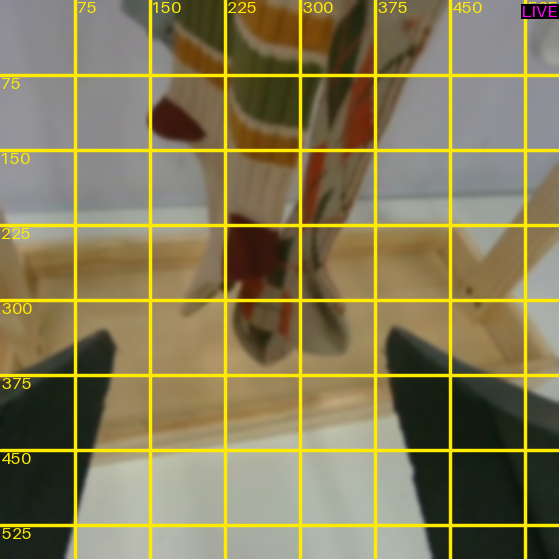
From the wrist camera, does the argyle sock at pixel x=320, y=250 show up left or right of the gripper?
right

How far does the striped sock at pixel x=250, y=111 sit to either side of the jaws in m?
right by 0.002 meters

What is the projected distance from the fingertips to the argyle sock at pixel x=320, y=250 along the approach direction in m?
0.079 meters

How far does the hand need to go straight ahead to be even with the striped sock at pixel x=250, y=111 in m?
0.134 meters

